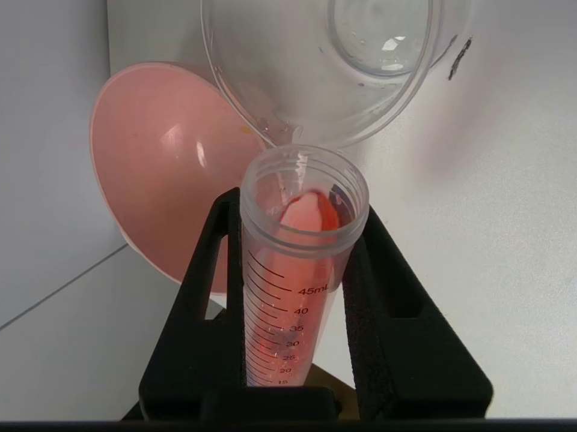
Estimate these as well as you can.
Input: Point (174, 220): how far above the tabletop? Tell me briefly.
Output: Point (174, 220) is 4.5 cm above the tabletop.
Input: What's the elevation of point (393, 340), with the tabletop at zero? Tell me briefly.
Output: Measured up from the tabletop, point (393, 340) is at 17.6 cm.
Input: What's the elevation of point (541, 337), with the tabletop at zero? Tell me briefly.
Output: Relative to the tabletop, the height of point (541, 337) is 0.0 cm.
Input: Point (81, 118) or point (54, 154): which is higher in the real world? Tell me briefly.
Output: Of point (81, 118) and point (54, 154), point (54, 154) is higher.
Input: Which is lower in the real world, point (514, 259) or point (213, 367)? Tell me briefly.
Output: The one that's lower is point (514, 259).
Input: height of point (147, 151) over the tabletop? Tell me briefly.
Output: Measured up from the tabletop, point (147, 151) is at 4.1 cm.
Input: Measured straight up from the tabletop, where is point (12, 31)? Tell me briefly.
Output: Point (12, 31) is 7.8 cm above the tabletop.
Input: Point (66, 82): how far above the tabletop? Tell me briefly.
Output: Measured up from the tabletop, point (66, 82) is at 4.3 cm.
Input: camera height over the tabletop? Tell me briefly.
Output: The lens's height over the tabletop is 23.2 cm.
